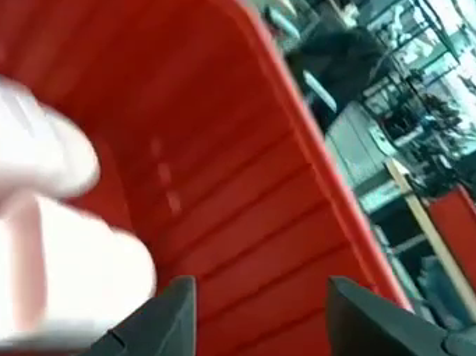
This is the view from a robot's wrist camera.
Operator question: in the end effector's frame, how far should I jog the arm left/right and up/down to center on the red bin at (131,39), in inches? 3.2 to the left, 2.4 up
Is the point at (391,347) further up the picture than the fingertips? no
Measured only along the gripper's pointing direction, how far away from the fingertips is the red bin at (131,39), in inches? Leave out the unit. 12.6
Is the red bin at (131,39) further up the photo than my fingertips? yes
